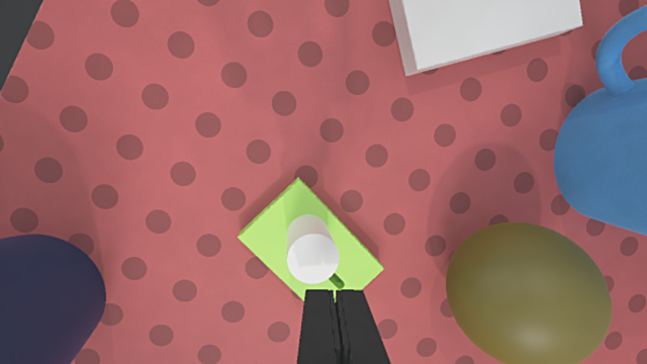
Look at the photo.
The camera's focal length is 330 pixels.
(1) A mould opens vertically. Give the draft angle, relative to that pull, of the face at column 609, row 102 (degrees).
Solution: 3
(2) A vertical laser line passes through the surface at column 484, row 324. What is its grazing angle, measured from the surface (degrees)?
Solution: 28
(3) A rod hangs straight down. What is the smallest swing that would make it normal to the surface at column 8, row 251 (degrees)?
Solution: 84
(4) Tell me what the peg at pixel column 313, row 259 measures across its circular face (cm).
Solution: 2
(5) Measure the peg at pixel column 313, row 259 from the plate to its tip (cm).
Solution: 4
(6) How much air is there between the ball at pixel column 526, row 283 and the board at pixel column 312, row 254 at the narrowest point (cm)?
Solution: 3
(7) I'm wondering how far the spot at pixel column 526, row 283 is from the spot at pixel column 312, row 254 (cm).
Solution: 9
